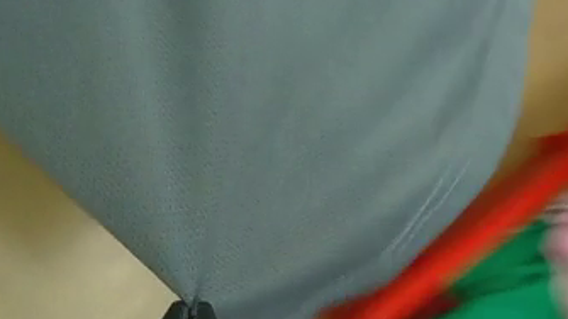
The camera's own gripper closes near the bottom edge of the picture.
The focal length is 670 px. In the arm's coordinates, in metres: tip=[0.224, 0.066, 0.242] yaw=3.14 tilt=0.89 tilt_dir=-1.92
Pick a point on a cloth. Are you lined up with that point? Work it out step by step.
Cloth: at (212, 22)
Where the gripper would land if lowered vertically: (45, 248)
Gap right in the picture ~ 0.078 m
Gap up in the picture ~ 0.114 m
Picture right, in the arm's axes = (cos(yaw), sin(yaw)) = (cos(3.14), sin(3.14)) = (-1.000, 0.002)
Picture up, in the arm's axes = (-sin(yaw), cos(yaw)) = (-0.002, -1.000)
Move = gap right * picture right + gap up * picture up = 0.078 * (-1.000, 0.002) + 0.114 * (-0.002, -1.000) = (-0.078, -0.114) m
Target = tip + move = (0.224, 0.066) + (-0.078, -0.114) = (0.146, -0.048) m
Distance to move = sqrt((-0.078)**2 + (-0.114)**2) = 0.138 m
Lined up (within 0.02 m)? 0.138 >= 0.02, so no
